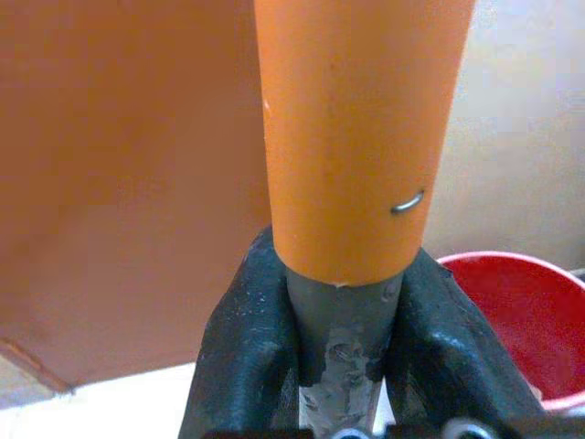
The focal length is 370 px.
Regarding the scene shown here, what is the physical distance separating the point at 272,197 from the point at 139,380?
0.987 m

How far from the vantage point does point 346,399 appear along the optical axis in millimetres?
76

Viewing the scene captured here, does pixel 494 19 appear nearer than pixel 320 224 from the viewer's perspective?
No

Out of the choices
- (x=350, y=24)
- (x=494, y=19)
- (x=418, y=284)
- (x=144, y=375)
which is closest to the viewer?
(x=350, y=24)

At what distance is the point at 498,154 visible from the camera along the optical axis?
2.021 ft

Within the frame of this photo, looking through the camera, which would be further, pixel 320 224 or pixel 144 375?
pixel 144 375

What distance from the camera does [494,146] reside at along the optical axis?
0.606 m

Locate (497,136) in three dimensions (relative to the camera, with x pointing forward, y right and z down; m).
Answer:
(0.594, 0.324, -0.132)

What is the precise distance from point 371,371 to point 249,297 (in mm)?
29

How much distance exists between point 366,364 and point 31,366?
104.7 centimetres

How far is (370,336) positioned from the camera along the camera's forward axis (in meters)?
0.065

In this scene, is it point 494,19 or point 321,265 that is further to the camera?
point 494,19

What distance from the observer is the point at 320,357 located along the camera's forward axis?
6.9cm

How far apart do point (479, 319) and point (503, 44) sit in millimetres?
565

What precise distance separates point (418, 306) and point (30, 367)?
1063 millimetres

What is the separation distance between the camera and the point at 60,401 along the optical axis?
0.885 metres

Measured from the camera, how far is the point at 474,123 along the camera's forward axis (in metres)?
0.576

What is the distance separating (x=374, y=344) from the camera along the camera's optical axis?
0.220ft

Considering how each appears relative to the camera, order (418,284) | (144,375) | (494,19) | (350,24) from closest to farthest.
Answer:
(350,24) < (418,284) < (494,19) < (144,375)

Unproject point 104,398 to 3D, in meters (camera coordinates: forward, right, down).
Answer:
(0.871, -0.448, 0.421)

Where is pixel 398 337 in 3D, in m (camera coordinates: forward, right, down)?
(0.067, 0.019, 0.021)

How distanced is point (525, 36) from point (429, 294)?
0.578m

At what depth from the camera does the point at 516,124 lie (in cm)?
58.2
